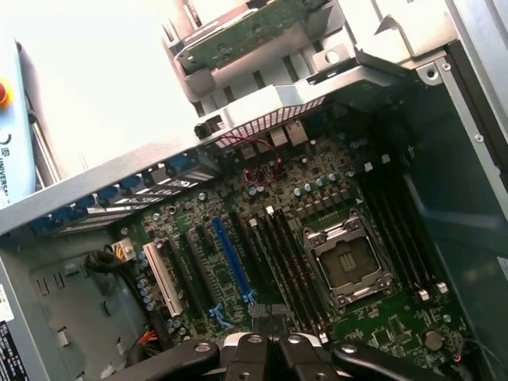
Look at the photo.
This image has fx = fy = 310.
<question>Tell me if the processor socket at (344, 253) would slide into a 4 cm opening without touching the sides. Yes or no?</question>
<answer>no</answer>
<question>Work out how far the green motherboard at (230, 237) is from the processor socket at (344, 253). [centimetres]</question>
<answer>Looks like 12.9 cm.</answer>
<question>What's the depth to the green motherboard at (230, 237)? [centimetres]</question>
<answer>About 35.7 cm.</answer>
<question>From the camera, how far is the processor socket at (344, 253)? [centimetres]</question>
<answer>The processor socket at (344, 253) sits about 34.5 cm away.</answer>
